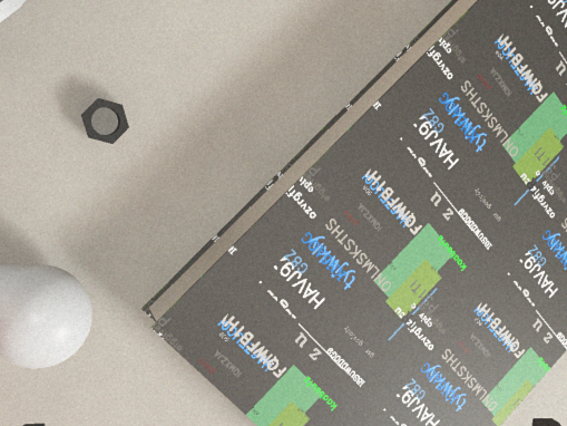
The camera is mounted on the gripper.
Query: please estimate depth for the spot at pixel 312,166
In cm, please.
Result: About 22.8 cm
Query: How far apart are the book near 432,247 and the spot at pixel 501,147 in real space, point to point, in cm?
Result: About 4.3 cm
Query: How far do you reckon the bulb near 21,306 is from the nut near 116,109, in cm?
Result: About 6.7 cm
